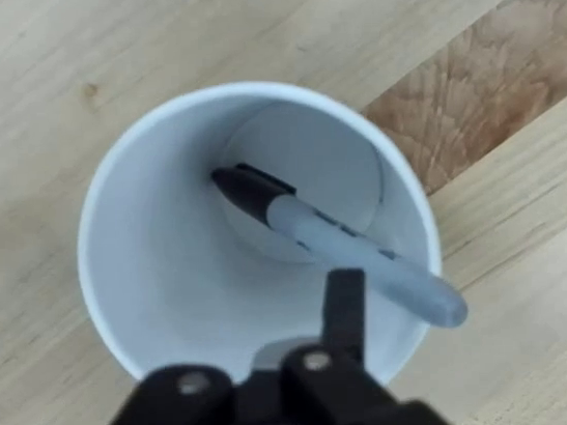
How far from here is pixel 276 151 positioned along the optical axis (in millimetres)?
288

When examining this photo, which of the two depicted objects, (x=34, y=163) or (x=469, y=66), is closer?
(x=469, y=66)

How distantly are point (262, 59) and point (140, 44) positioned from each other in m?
0.044

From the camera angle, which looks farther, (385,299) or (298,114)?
(298,114)

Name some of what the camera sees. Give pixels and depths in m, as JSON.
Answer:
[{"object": "upright cup", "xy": [162, 273], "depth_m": 0.229}]

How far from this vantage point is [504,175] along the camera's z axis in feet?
0.927

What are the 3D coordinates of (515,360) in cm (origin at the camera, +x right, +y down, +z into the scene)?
(9.5, 6.0, 29.9)

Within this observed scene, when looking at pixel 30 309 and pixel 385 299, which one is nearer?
pixel 385 299

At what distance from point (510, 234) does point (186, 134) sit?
0.139 m

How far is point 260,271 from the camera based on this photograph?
0.937ft

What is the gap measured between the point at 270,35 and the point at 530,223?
0.121 meters

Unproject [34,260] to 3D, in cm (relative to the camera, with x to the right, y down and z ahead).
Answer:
(-9.5, 1.9, 31.2)

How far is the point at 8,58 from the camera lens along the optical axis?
0.965 feet

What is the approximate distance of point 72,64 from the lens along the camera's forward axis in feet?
0.958

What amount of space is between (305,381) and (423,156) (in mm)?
184

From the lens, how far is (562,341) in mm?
296

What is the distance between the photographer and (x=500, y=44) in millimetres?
271

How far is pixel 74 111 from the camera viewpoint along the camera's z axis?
29.6cm
